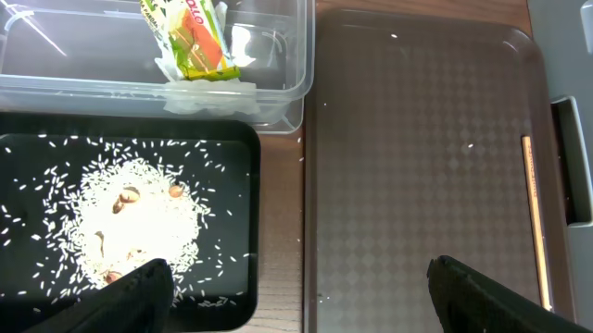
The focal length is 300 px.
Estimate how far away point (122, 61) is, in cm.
32.0
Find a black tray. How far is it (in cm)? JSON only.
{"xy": [31, 156], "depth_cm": 29.2}
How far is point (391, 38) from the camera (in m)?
0.365
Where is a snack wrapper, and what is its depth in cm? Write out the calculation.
Pixel: (182, 19)
Edges: (161, 50), (219, 26)
Size in pixels = √((219 − 161)² + (50 − 26)²) = 63 px
True size ≈ 5.6 cm
Depth = focal length × true size ÷ size in pixels = 300 × 5.6 ÷ 63 = 26.7 cm
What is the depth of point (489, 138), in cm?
35.8
